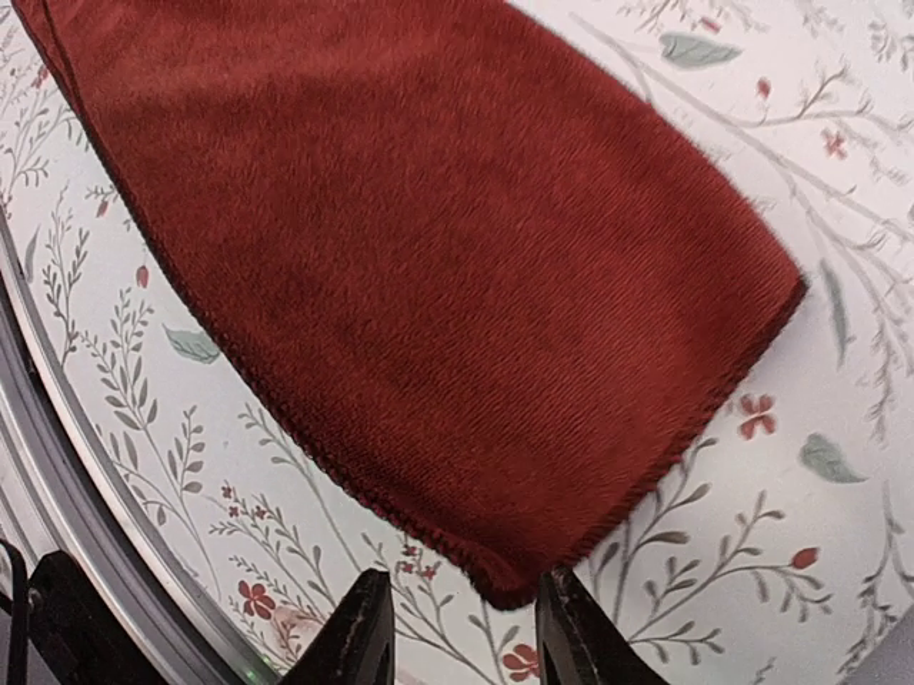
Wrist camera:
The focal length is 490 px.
(1) Measured only along the gripper's pointing direction, how far away from the fingertips is the red cloth at (477, 277) (centimeters)? Number only.
Solution: 6.7
(2) What lateral correction lines the TCP up with the red cloth at (477, 277) (centimeters)? Number only. Use signs: + is right.
Solution: 0.4
